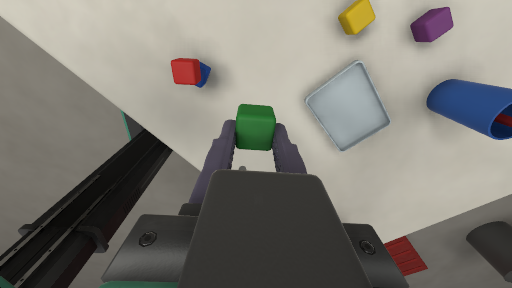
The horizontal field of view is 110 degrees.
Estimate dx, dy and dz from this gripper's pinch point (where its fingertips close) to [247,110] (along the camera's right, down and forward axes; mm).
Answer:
(-5, -14, -20)

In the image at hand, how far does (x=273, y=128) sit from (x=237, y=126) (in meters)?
0.03

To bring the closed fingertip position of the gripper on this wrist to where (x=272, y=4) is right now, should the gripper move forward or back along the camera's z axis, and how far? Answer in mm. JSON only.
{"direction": "forward", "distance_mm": 93}

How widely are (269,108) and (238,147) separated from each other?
0.04 m

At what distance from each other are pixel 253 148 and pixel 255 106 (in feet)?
0.12

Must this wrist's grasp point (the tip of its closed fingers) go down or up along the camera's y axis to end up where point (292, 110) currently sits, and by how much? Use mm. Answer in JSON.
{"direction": "up", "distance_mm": 50}

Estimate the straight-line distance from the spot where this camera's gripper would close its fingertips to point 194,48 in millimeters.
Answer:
207

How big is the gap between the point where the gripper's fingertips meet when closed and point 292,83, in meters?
0.19

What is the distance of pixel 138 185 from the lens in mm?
672

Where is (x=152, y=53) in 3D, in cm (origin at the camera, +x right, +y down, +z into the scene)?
(-16.6, -14.6, 29.1)

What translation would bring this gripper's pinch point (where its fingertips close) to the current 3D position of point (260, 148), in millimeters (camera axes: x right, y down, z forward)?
(5, 17, -15)

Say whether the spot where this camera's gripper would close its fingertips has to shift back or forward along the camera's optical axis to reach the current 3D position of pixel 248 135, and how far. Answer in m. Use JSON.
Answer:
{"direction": "back", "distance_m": 0.022}

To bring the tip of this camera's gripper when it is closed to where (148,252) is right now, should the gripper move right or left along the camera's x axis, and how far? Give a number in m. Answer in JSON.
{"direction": "left", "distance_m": 0.028}

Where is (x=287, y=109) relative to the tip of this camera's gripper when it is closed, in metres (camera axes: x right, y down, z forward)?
(0.061, -0.052, 0.174)

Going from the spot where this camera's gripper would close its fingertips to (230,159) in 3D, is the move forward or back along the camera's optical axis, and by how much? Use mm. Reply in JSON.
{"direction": "back", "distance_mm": 49}

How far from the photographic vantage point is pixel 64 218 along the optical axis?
0.51 metres

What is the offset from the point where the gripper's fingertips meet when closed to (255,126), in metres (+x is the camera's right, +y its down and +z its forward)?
(0.001, 0.000, -0.026)

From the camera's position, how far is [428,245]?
6.869 ft

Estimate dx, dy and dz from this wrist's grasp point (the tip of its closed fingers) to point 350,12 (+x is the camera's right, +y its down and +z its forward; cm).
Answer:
(12.8, -16.2, 7.3)

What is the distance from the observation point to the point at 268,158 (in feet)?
1.31
